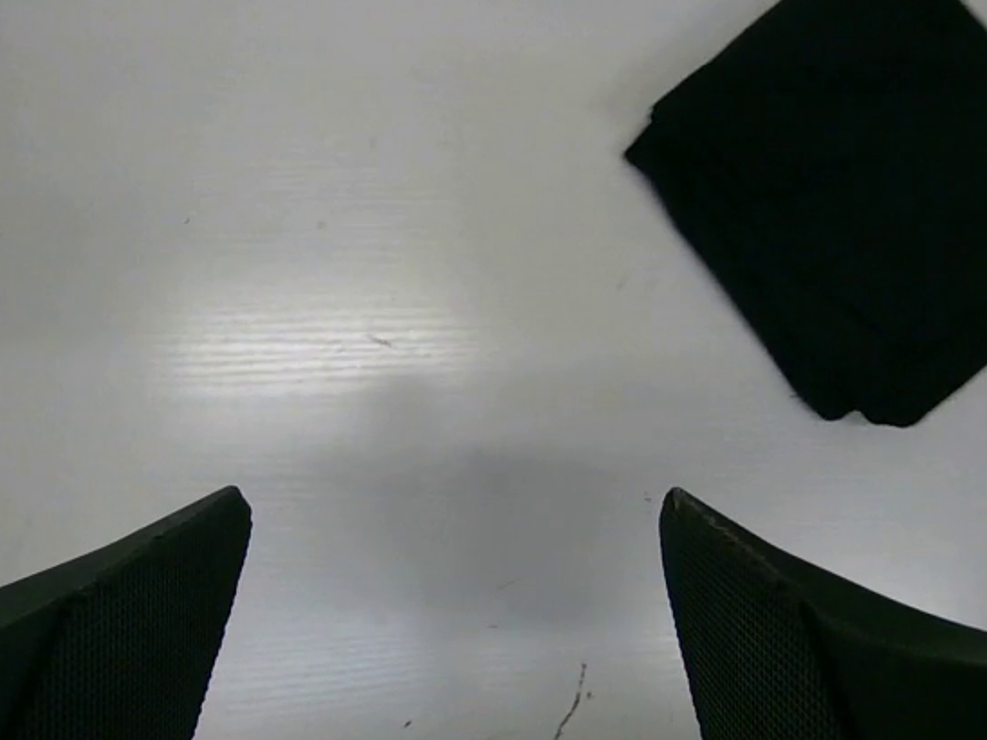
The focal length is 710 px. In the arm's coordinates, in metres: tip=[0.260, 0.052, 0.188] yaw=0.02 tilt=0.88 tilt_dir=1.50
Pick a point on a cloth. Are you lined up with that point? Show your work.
Cloth: pixel (852, 166)
Where the gripper would land if lowered straight down: (425, 453)
Error right in the picture: about 0.203 m
Error up in the picture: about 0.138 m
Picture right, in the arm's axes = (cos(yaw), sin(yaw)) = (cos(0.02), sin(0.02)) = (1.000, 0.020)
Picture up, in the arm's axes = (-sin(yaw), cos(yaw)) = (-0.020, 1.000)
Move = error right * picture right + error up * picture up = 0.203 * (1.000, 0.020) + 0.138 * (-0.020, 1.000) = (0.200, 0.142) m
Target = tip + move = (0.260, 0.052) + (0.200, 0.142) = (0.460, 0.194) m
Distance to move = sqrt(0.200^2 + 0.142^2) = 0.245 m
Lined up (within 0.02 m)? 0.245 >= 0.02, so no
